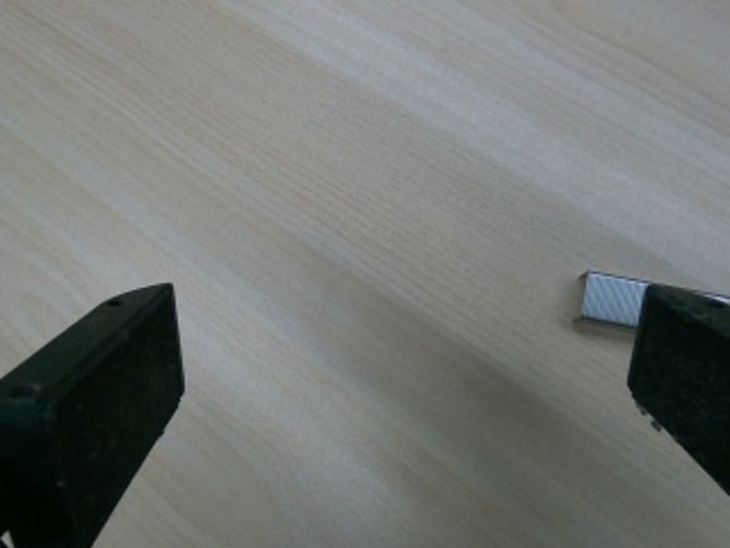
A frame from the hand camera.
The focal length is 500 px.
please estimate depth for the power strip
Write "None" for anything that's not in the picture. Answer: None
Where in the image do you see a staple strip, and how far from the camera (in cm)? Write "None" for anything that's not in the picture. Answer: (614, 300), 12.7 cm
